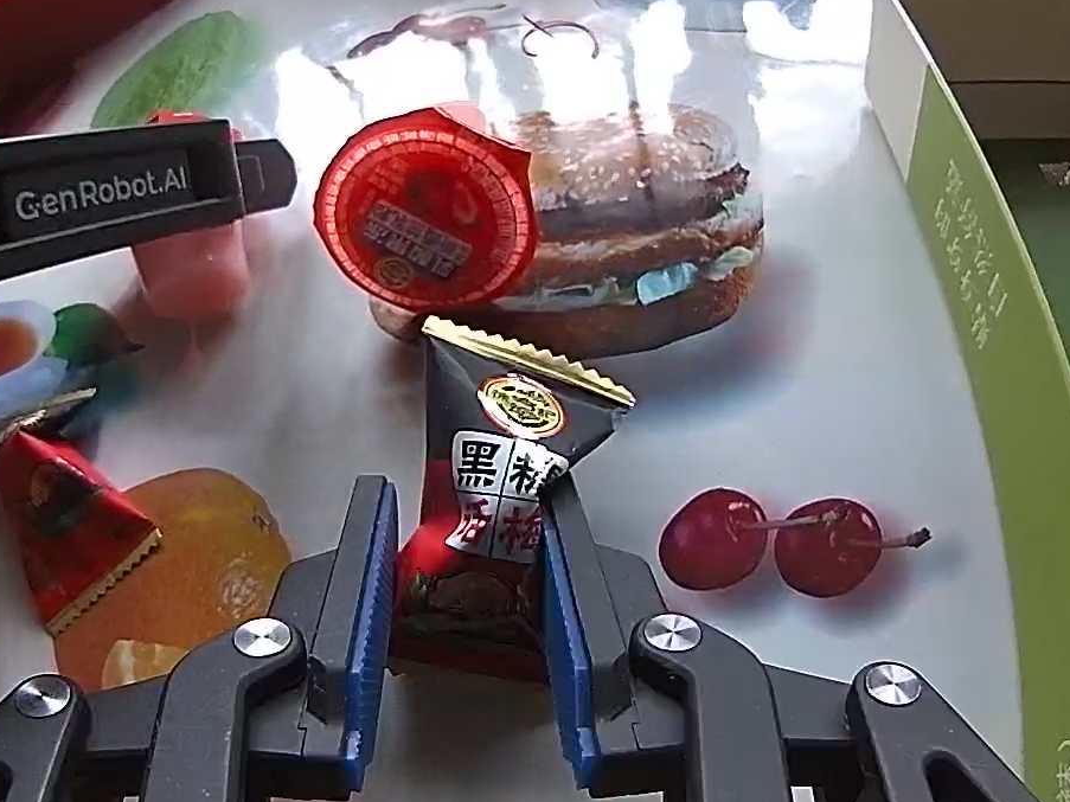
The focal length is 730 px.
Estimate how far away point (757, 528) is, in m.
0.12
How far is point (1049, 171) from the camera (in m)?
0.13
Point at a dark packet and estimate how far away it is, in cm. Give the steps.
Pixel: (514, 417)
Edge pixels: (436, 663), (533, 347)
Span in the image = √((533 − 436)² + (663 − 347)²) = 331 px
Physical span ≈ 5.6 cm
Depth = focal length × physical span / span in the image = 730 × 5.6 / 331 = 12.4 cm
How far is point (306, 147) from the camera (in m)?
0.22
